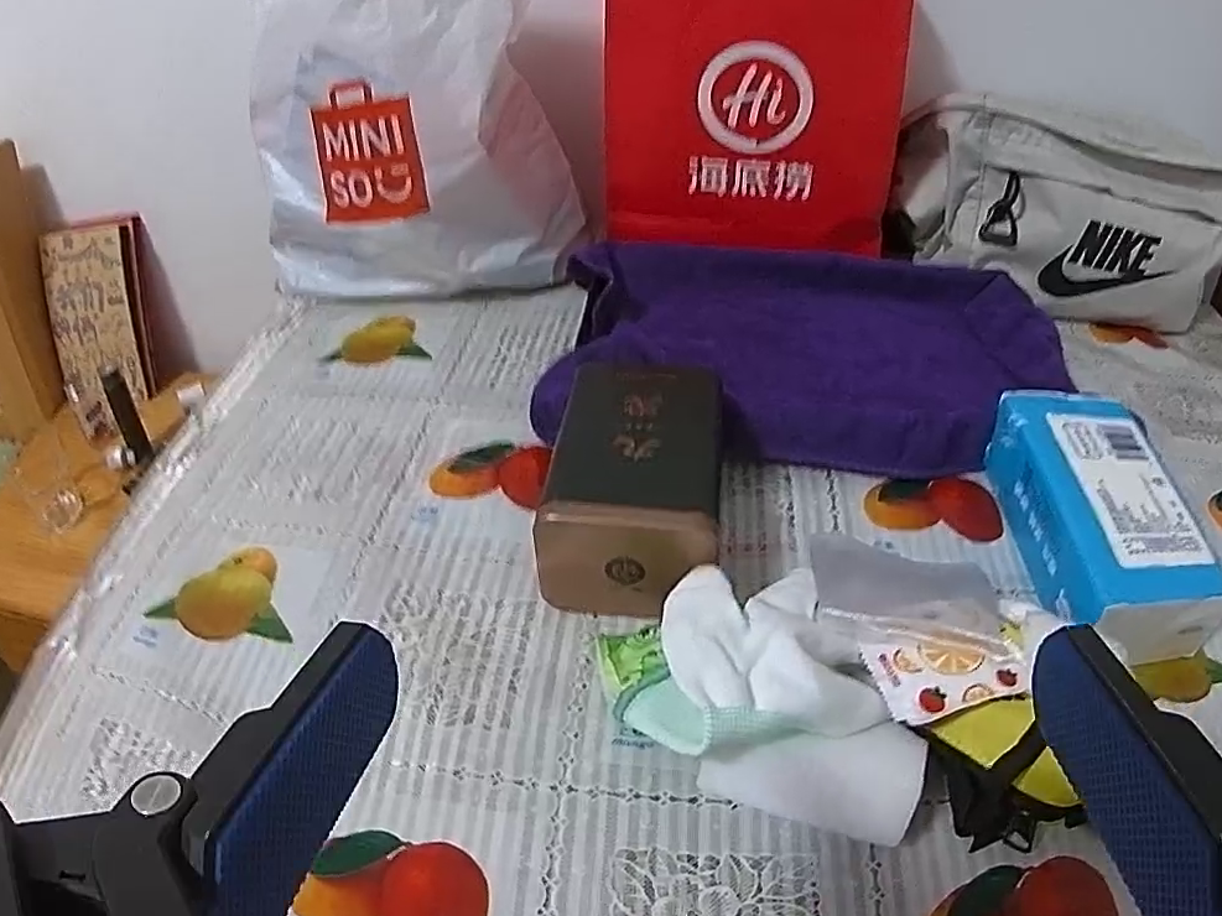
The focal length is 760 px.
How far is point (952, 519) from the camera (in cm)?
41.2
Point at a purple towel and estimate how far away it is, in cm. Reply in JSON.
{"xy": [816, 347], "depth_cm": 54.0}
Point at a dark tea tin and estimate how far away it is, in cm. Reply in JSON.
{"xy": [630, 501], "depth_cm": 32.0}
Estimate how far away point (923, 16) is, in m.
0.604
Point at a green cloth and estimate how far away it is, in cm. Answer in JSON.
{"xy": [661, 699], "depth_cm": 27.0}
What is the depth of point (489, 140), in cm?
47.0
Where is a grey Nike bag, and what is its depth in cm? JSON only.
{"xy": [1076, 223], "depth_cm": 56.8}
